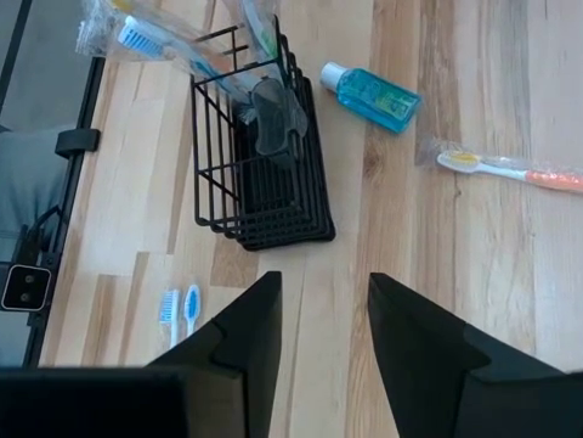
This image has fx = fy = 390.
Q: Sliding the small blue bottle located at <375, 97> toward the blue-bristled toothbrush located at <192, 312>? Push it right or left, as the camera sees it?
A: left
Q: One person says the blue-bristled toothbrush located at <192, 312> is left of the small blue bottle located at <375, 97> in the camera view; another says right. Which word did the correct person use: right or left?
A: left
